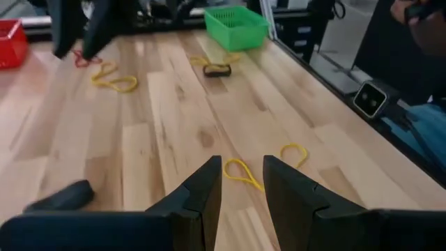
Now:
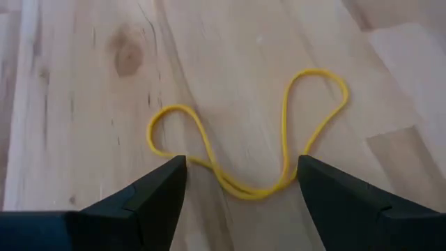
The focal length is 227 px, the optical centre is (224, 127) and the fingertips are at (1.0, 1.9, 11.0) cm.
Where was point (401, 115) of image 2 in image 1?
[331, 161]
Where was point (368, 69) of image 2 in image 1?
[315, 143]
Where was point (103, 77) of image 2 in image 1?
[197, 148]
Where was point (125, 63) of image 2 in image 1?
[206, 142]
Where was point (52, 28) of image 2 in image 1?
[169, 128]
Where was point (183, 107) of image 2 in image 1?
[237, 159]
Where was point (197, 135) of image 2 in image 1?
[244, 170]
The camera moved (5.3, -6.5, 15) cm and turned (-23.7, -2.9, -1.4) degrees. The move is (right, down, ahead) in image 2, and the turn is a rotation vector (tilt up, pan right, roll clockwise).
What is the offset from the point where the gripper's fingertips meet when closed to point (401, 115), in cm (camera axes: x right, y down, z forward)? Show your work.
Match in image 1: (331, 161)
Lens distortion: small
Corrected for the turn = (331, 161) rotated by (23.7, 2.9, 1.4) degrees = (348, 68)
Shift in x = 348 − 401 = -53 px
Pixels from centre = 348 − 224 = 124 px
Depth = (focal length × move right − pixels from centre × move ahead) ÷ shift = (227 × 5.3 − 124 × 15) ÷ (-53) = (1203.1 − 1860) ÷ (-53) = -656.9 ÷ (-53) = 12.4 cm
Right of the camera ≈ 9.8 cm
Down from the camera ≈ -0.7 cm
Offset = (right, down, depth) − fingertips = (9.8, -0.7, 12.4) − (1.0, 1.9, 11.0) = (8.8, -2.6, 1.4) cm
Is that point where the fingertips would close? no
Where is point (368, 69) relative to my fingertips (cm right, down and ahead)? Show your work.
Match in image 1: (315, 143)
Lens distortion: small
Corrected for the turn = (315, 143) rotated by (23.7, 2.9, 1.4) degrees = (335, 48)
Shift in x = 335 − 368 = -33 px
Pixels from centre = 335 − 224 = 111 px
Depth = (focal length × move right − pixels from centre × move ahead) ÷ shift = (227 × 5.3 − 111 × 15) ÷ (-33) = (1203.1 − 1665) ÷ (-33) = -461.9 ÷ (-33) = 14.0 cm
Right of the camera = (x − centre x) × depth ÷ focal length = (368 − 224) × 14.0 ÷ 227 = 8.9 cm
Down from the camera = (y − centre y) × depth ÷ focal length = (69 − 127) × 14.0 ÷ 227 = -3.6 cm
Offset = (right, down, depth) − fingertips = (8.9, -3.6, 14.0) − (1.0, 1.9, 11.0) = (7.9, -5.5, 3.0) cm
Is that point where the fingertips would close? no
